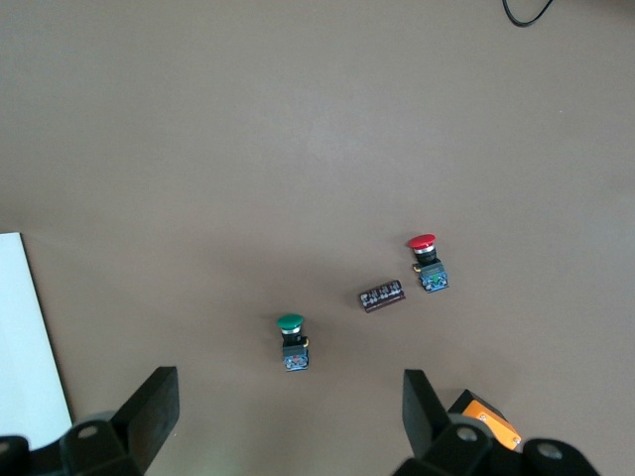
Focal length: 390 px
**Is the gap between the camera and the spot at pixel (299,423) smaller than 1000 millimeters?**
Yes

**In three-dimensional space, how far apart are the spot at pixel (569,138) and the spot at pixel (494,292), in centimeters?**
Straight line: 24.4 centimeters.

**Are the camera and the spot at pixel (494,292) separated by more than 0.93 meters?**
No

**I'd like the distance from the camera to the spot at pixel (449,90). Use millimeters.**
About 538 millimeters.

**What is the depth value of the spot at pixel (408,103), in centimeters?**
54.1 centimeters from the camera.

